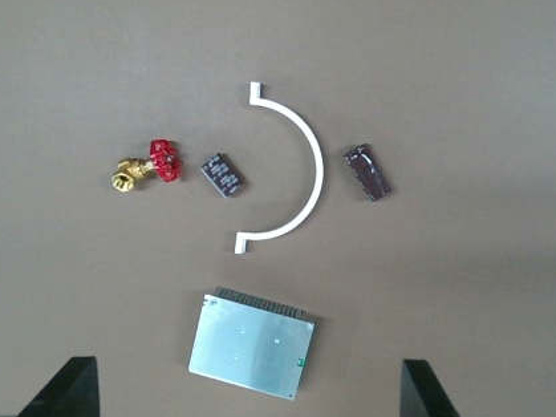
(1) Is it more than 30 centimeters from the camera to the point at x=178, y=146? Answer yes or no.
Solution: yes
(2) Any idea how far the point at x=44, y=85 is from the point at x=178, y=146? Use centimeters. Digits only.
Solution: 18.0
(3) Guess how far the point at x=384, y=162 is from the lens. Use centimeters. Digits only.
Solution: 59.3
